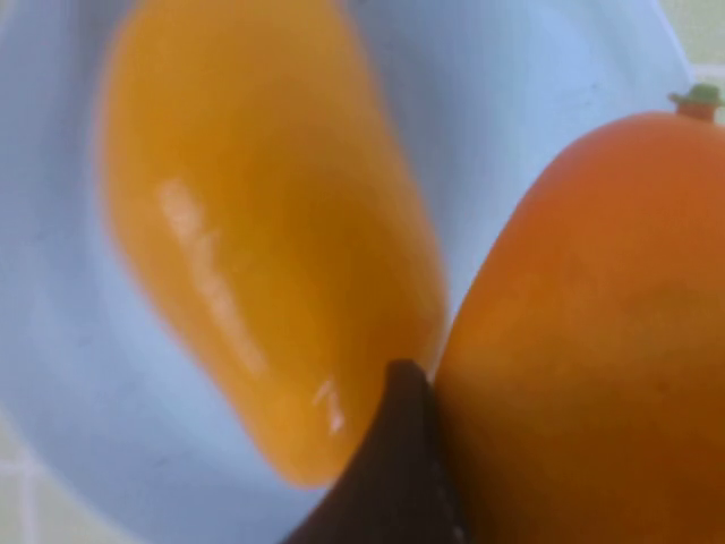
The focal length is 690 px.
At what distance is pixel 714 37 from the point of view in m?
0.199

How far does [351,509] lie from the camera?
71 millimetres

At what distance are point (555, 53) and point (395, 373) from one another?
0.410ft

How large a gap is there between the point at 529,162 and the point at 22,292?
0.148 m

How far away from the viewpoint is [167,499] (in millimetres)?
209

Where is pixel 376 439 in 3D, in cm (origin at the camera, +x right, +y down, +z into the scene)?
(0.2, 1.9, 8.8)

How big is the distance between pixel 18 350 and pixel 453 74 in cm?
14.5

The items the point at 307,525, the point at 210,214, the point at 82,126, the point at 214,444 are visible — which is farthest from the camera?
the point at 214,444

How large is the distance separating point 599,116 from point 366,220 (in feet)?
0.275

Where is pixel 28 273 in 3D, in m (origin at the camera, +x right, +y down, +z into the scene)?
(-0.091, -0.004, 0.191)

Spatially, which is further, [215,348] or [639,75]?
[639,75]

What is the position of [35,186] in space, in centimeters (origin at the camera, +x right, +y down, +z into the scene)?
(-8.7, -2.7, 18.6)

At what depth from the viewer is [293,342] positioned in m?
0.156

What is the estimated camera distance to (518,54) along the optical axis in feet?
0.637

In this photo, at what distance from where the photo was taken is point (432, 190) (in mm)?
203

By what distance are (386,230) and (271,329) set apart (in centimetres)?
3.5

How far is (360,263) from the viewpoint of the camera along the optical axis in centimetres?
15.9

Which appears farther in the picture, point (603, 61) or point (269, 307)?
point (603, 61)

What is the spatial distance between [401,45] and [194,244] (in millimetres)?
87

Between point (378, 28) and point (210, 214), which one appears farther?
point (378, 28)

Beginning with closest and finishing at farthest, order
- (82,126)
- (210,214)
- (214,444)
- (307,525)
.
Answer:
(307,525), (210,214), (82,126), (214,444)

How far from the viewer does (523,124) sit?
0.655 feet

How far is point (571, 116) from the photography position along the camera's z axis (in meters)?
0.197
